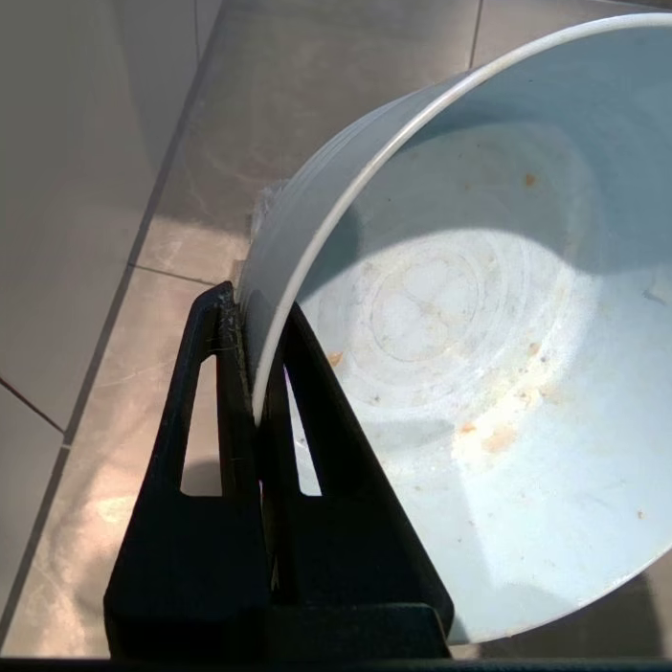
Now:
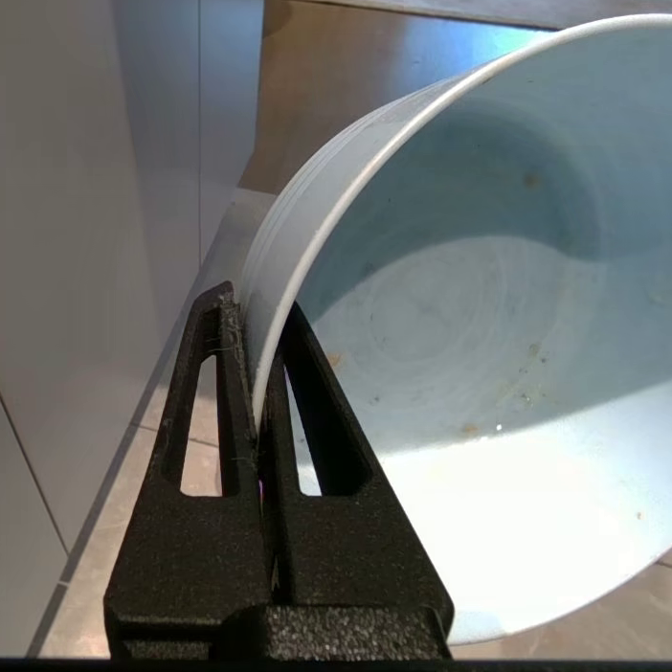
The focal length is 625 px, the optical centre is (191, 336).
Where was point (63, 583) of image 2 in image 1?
[65, 446]
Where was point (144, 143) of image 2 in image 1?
out of view
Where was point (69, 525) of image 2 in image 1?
[57, 408]
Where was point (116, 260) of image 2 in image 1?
[79, 96]
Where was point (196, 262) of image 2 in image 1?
[193, 63]
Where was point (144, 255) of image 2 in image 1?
[119, 75]
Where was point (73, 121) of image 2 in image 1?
out of view
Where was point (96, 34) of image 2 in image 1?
out of view
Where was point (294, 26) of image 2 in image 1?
out of view
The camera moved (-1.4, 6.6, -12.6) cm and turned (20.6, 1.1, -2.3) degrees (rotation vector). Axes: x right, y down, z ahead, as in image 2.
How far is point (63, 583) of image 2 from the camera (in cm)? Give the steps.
In image 1: (65, 446)
Lens distortion: small
Without the rotation = (65, 446) rotated by (-20.6, -1.1, 2.3) degrees = (23, 700)
Disparity in y = 700 - 583 = 117 px
Pixels from centre = 700 - 336 = 364 px
Depth = (focal length * move down - pixels from centre * move ahead) / disparity = (625 * 6.6 - 364 * (-12.6)) / 117 = (4125 - (-4586.4)) / 117 = 8711.4 / 117 = 74.5 cm
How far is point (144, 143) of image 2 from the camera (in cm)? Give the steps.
In image 1: out of view, so can't triangulate
Depth by eye ≈ 60.6 cm
